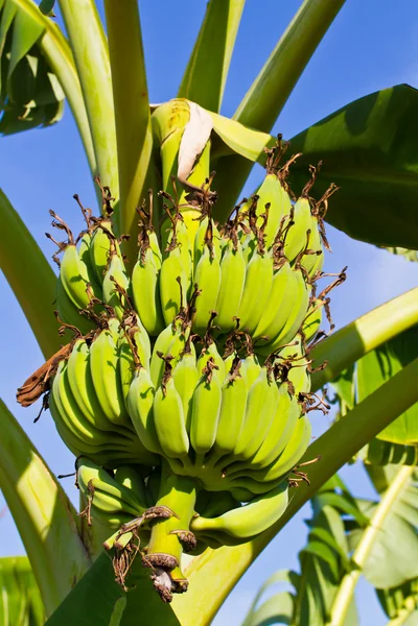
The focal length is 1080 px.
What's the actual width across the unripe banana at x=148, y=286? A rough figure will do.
3cm
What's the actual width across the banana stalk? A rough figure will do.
4cm
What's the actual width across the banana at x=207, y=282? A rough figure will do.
3cm
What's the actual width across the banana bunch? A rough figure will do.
27cm
